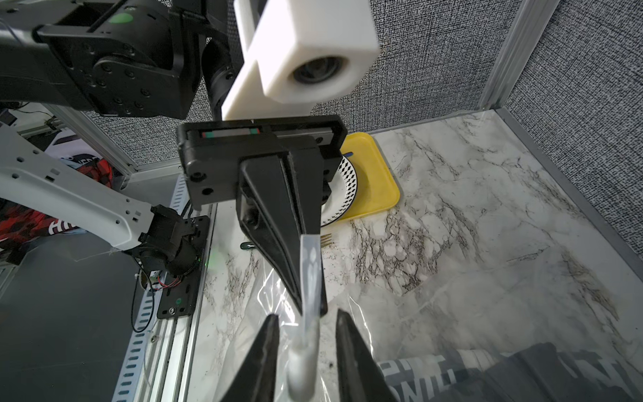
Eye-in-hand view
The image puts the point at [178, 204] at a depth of 58.7 centimeters.
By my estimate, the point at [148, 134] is 59.7 centimeters from the camera.
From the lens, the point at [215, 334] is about 41.4 centimeters away.
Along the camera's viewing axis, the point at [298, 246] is 11.8 centimeters out.
